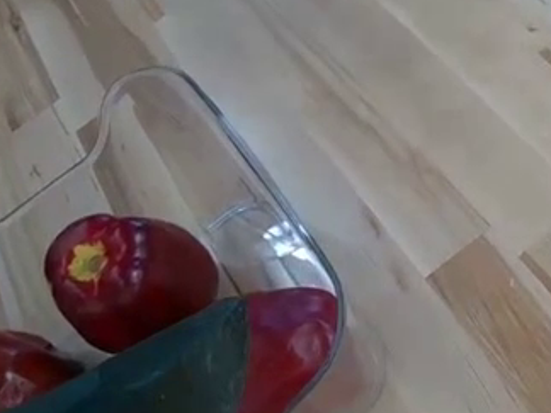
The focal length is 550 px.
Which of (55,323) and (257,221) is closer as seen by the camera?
(257,221)

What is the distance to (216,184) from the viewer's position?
1.183 feet

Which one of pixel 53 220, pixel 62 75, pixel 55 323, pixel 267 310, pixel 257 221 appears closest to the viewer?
pixel 267 310

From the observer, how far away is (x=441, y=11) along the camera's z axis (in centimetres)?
34.7

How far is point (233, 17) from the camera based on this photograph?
422mm

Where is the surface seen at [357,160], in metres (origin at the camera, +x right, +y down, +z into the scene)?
(0.049, -0.027, 0.325)

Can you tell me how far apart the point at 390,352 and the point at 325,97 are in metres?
0.168

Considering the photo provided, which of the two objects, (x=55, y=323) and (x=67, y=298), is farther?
(x=55, y=323)

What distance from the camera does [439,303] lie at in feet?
0.877

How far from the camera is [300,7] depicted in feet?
1.310

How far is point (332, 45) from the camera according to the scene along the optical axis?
372 mm

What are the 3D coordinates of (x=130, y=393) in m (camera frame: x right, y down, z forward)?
(-0.017, 0.023, 0.072)

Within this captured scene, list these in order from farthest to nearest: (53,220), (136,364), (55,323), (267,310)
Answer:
(53,220), (55,323), (267,310), (136,364)

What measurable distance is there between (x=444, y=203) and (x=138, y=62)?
26.4 centimetres

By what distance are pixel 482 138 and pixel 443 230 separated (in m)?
0.059

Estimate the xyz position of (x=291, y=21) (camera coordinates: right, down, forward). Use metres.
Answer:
(0.013, -0.130, 0.397)

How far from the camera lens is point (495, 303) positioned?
25.5 centimetres

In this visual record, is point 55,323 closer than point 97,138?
Yes

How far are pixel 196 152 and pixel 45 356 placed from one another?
151 mm

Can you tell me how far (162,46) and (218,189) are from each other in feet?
0.467

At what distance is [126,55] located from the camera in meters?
0.450

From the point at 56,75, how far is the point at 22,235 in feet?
0.446

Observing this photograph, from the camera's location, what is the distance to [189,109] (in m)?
0.399
